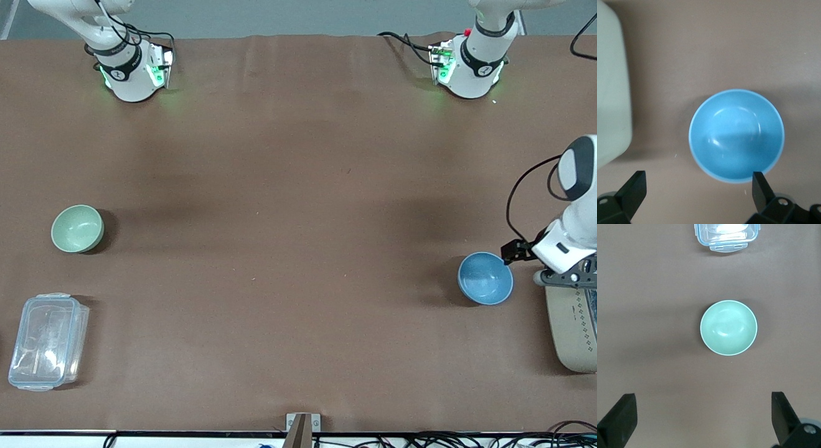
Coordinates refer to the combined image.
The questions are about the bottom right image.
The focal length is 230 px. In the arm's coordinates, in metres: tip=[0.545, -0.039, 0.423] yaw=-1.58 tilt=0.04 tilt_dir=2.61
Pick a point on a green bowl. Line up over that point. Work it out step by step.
Green bowl: pixel (729, 327)
Where the gripper would land: (717, 311)
Offset right in the image ≈ 0.031 m
Offset up in the image ≈ -0.046 m
Image right, in the arm's axes = (cos(yaw), sin(yaw)) = (cos(-1.58), sin(-1.58)) = (-0.009, -1.000)
Image up, in the arm's axes = (-sin(yaw), cos(yaw)) = (1.000, -0.009)
Move = offset right × image right + offset up × image up = 0.031 × (-0.009, -1.000) + (-0.046) × (1.000, -0.009) = (-0.046, -0.031) m
New position = tip + move = (0.545, -0.039) + (-0.046, -0.031) = (0.499, -0.070) m
Distance to move = √((-0.046)² + (-0.031)²) = 0.055 m
Already lined up (within 0.02 m)? 0.055 ≥ 0.02, so no
